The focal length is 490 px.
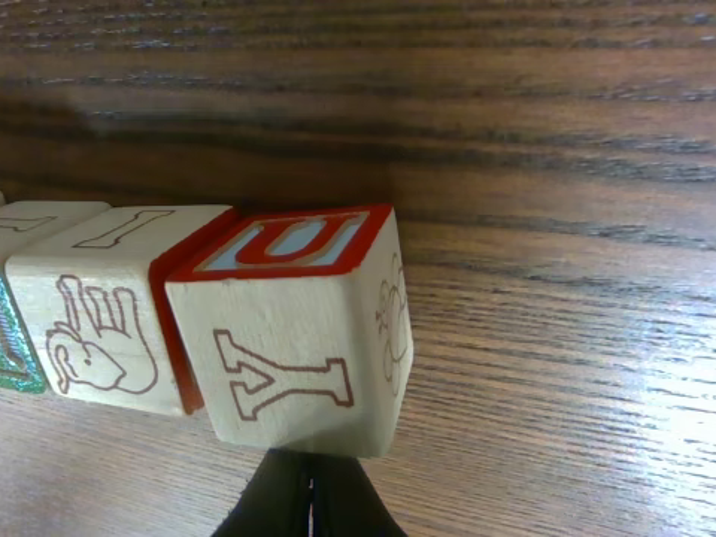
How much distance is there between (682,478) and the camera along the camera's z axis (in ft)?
0.32

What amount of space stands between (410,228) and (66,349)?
0.07 metres

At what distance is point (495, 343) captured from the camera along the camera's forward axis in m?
0.09

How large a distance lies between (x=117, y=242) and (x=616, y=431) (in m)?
0.10

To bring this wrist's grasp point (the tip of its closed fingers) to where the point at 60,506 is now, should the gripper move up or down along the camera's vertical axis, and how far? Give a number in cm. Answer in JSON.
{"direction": "down", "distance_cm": 5.2}

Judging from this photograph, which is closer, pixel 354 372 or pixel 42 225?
pixel 354 372

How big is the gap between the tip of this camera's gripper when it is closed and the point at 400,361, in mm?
28

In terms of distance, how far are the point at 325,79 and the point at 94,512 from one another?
0.17 metres

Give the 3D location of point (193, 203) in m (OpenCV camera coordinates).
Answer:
(-0.034, -0.014, 0.098)

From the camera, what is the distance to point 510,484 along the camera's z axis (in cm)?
10.7

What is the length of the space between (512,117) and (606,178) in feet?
0.06

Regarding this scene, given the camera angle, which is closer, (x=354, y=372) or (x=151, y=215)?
(x=354, y=372)

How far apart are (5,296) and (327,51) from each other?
7.0cm

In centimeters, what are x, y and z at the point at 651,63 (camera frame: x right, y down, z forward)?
(4.0, -2.8, 7.0)

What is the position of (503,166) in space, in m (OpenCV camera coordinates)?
(0.023, -0.016, 0.081)

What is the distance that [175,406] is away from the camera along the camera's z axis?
0.08 meters

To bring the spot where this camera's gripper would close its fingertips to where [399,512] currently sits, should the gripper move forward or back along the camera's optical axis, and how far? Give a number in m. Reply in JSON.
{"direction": "forward", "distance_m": 0.025}

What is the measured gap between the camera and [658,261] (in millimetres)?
81

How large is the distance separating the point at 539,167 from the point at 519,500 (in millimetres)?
72

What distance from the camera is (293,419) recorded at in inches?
2.87

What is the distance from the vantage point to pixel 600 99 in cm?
7.4

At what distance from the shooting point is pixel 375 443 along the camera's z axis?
0.237ft

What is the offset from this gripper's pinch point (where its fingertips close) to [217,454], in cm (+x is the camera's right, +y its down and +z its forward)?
(-2.9, 1.6, 3.5)

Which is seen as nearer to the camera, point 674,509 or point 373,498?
point 373,498

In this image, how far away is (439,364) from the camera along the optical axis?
9.9 centimetres
